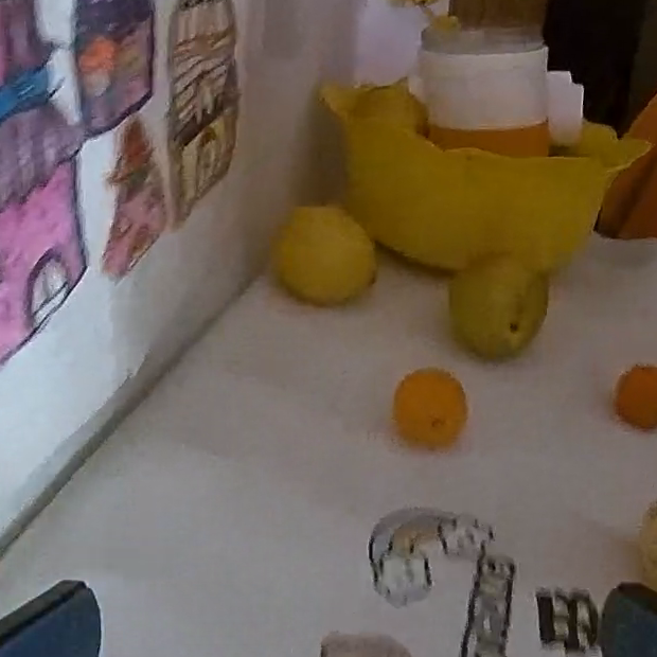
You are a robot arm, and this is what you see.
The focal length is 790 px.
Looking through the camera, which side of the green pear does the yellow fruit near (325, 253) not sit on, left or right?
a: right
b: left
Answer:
a
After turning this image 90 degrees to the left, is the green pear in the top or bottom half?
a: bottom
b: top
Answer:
b
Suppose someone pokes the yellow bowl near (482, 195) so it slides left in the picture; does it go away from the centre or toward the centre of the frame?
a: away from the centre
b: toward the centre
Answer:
b
